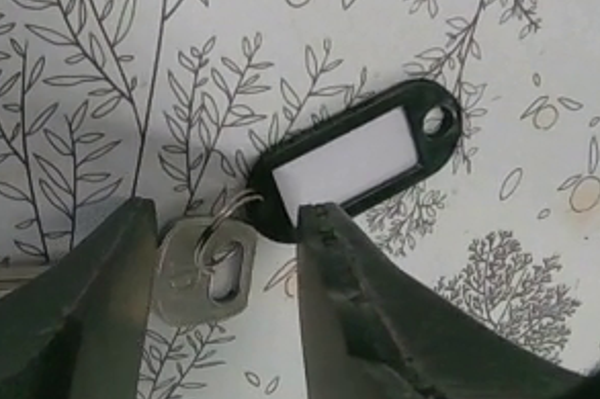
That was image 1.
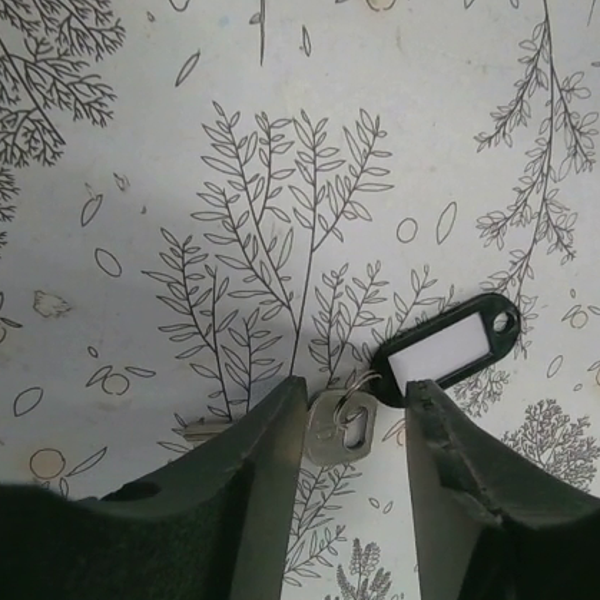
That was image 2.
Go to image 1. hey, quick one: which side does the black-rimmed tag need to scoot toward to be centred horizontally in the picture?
Left.
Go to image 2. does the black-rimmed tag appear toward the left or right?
Right.
